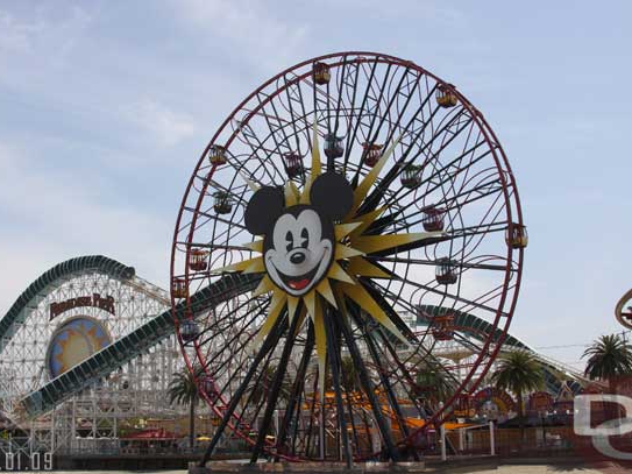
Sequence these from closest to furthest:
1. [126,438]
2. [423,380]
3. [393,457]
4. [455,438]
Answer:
[393,457] → [455,438] → [423,380] → [126,438]

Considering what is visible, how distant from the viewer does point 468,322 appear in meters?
75.2

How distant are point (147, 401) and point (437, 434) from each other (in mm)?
31693

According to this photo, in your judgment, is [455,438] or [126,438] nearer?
[455,438]

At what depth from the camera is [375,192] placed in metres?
34.7

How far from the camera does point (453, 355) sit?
231 feet

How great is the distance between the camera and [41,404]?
63.8 metres

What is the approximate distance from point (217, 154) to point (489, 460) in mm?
18274

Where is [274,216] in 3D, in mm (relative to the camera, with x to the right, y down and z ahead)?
(-1644, -822, 34549)

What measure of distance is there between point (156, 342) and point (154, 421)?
17349 millimetres

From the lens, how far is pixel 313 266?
32.4m

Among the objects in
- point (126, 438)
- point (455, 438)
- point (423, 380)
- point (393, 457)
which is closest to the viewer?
point (393, 457)

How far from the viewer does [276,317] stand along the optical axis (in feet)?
111

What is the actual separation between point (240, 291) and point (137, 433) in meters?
29.3

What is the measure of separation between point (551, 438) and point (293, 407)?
16.1 m

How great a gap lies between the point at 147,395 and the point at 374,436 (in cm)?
2821

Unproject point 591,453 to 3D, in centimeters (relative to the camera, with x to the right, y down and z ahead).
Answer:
(1132, 888, 3598)

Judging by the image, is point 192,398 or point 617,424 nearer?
point 617,424

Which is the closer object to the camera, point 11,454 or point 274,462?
point 274,462

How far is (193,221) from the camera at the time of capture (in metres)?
40.7

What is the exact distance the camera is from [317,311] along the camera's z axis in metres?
32.9

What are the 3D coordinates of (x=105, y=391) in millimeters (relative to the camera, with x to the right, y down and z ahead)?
(-16100, 11832, 67413)

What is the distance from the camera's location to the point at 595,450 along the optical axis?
35452mm
